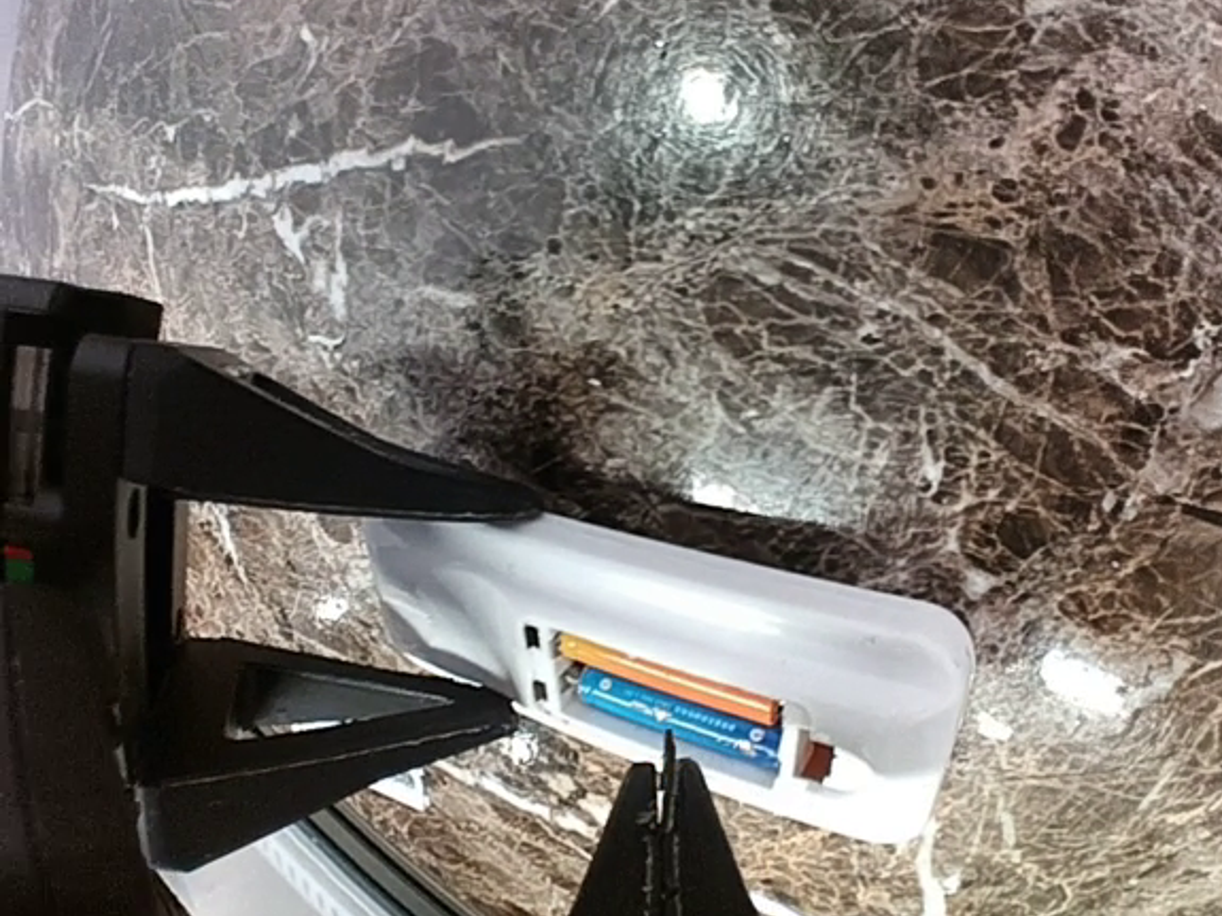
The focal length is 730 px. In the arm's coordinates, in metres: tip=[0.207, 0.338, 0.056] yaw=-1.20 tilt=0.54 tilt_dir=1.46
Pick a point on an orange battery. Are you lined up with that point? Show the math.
Orange battery: pixel (730, 700)
Where the gripper would land: (733, 705)
Gap right in the picture ≈ 0.000 m
Gap up in the picture ≈ 0.001 m
Picture right, in the arm's axes = (cos(yaw), sin(yaw)) = (cos(-1.20), sin(-1.20)) = (0.362, -0.932)
Picture up, in the arm's axes = (-sin(yaw), cos(yaw)) = (0.932, 0.362)
Move = gap right × picture right + gap up × picture up = 0.000 × (0.362, -0.932) + 0.001 × (0.932, 0.362) = (0.001, 0.000) m
New position = tip + move = (0.207, 0.338) + (0.001, 0.000) = (0.208, 0.338) m
Distance to move = √(0.001² + 0.000²) = 0.001 m
Lined up (within 0.02 m)? 0.001 < 0.02, so yes
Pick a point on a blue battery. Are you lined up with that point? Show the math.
Blue battery: pixel (753, 742)
Where the gripper would land: (733, 705)
Gap right in the picture ≈ 0.005 m
Gap up in the picture ≈ -0.007 m
Picture right, in the arm's axes = (cos(yaw), sin(yaw)) = (cos(-1.20), sin(-1.20)) = (0.362, -0.932)
Picture up, in the arm's axes = (-sin(yaw), cos(yaw)) = (0.932, 0.362)
Move = gap right × picture right + gap up × picture up = 0.005 × (0.362, -0.932) + (-0.007) × (0.932, 0.362) = (-0.005, -0.007) m
New position = tip + move = (0.207, 0.338) + (-0.005, -0.007) = (0.202, 0.331) m
Distance to move = √((-0.005)² + (-0.007)²) = 0.009 m
Lined up (within 0.02 m)? 0.009 < 0.02, so yes
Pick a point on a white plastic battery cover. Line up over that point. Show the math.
White plastic battery cover: pixel (866, 668)
Where the gripper would land: (733, 705)
Gap right in the picture ≈ 0.022 m
Gap up in the picture ≈ 0.012 m
Picture right, in the arm's axes = (cos(yaw), sin(yaw)) = (cos(-1.20), sin(-1.20)) = (0.362, -0.932)
Picture up, in the arm's axes = (-sin(yaw), cos(yaw)) = (0.932, 0.362)
Move = gap right × picture right + gap up × picture up = 0.022 × (0.362, -0.932) + 0.012 × (0.932, 0.362) = (0.019, -0.016) m
New position = tip + move = (0.207, 0.338) + (0.019, -0.016) = (0.226, 0.322) m
Distance to move = √(0.019² + (-0.016)²) = 0.025 m
Lined up to begin with (within 0.02 m)? 0.025 ≥ 0.02, so no
